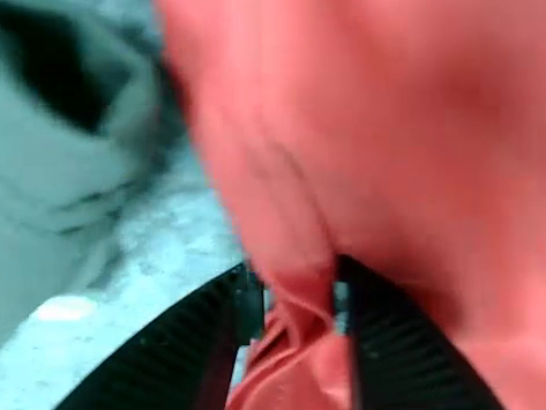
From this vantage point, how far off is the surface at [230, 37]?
The surface at [230, 37] appears at a camera distance of 3 inches.
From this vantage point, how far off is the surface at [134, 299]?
The surface at [134, 299] appears at a camera distance of 5 inches.
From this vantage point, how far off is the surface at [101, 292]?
The surface at [101, 292] appears at a camera distance of 4 inches.
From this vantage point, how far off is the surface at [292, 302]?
The surface at [292, 302] appears at a camera distance of 4 inches.
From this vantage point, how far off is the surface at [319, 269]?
The surface at [319, 269] appears at a camera distance of 4 inches.
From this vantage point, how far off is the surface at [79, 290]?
The surface at [79, 290] appears at a camera distance of 4 inches.
